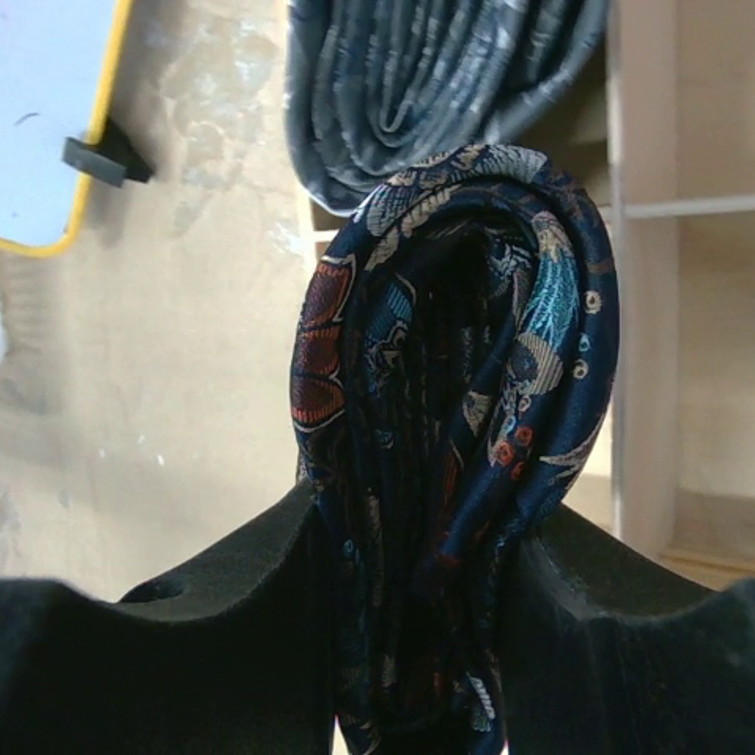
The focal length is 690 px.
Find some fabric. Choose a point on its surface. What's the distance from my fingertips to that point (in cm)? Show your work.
Where the fingertips would meet: at (419, 458), depth ~ 15.0 cm
Fabric: at (456, 345), depth ~ 10.9 cm
Forward = object depth - fingertip depth = 10.9 - 15.0 = -4.1 cm
Right of the fingertips ~ 0.6 cm
Down from the fingertips ~ -2.2 cm
Straight-line distance = sqrt(forward**2 + right**2 + down**2) = sqrt((-4.1)**2 + 0.6**2 + (-2.2)**2) = 4.7 cm
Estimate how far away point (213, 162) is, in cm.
32.9
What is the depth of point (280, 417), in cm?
34.0
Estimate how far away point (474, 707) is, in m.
0.113
